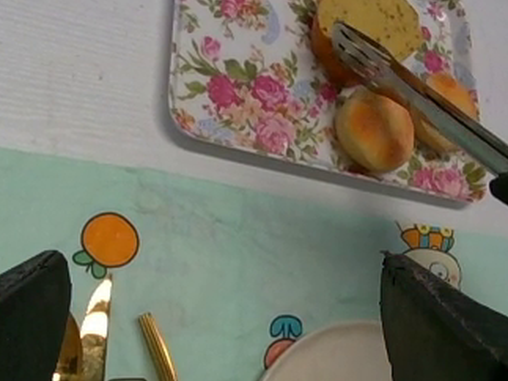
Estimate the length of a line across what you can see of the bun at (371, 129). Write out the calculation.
True size ≈ 6.4 cm
Edge pixels: (340, 108), (409, 155)
Apparent size = √((409 − 340)² + (155 − 108)²) = 83 px
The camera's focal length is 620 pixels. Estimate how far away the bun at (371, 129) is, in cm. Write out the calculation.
Depth = focal length × true size ÷ apparent size = 620 × 6.4 ÷ 83 = 47.8 cm
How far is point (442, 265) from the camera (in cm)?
50.1
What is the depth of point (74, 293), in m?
0.35
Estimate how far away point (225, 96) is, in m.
0.44
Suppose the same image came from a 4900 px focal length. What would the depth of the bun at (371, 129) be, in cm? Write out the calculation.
Depth = focal length × true size ÷ apparent size = 4900 × 6.4 ÷ 83 = 377.8 cm
